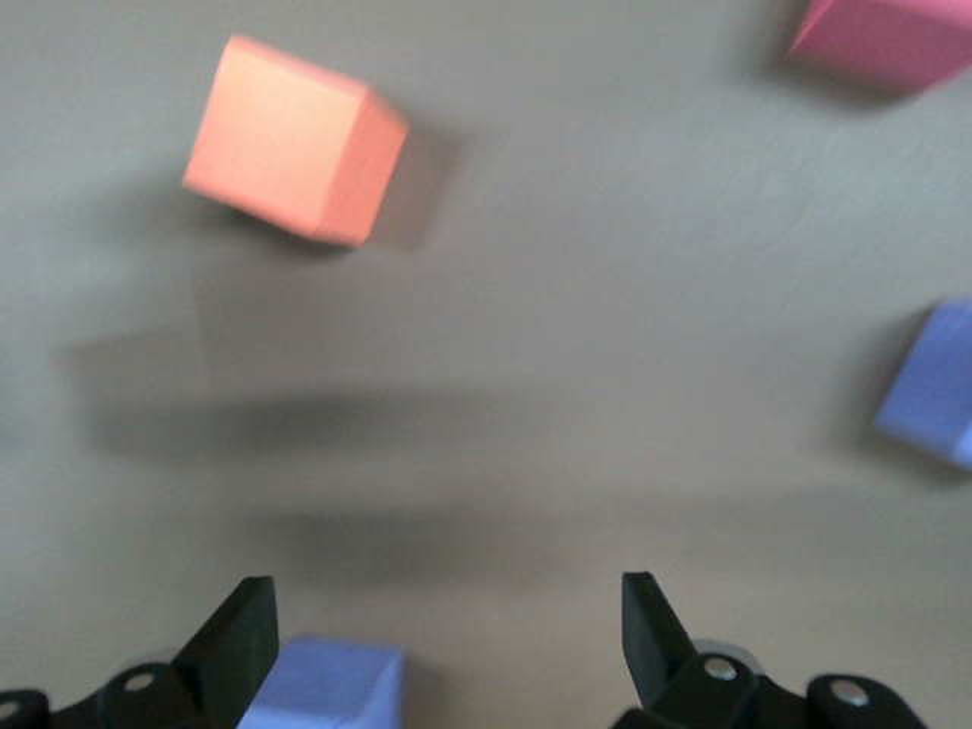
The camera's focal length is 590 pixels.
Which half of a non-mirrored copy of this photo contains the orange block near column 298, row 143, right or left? left
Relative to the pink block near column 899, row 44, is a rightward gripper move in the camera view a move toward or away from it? toward
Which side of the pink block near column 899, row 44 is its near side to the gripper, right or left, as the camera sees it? left
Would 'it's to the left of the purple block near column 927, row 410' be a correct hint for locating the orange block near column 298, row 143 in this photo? yes
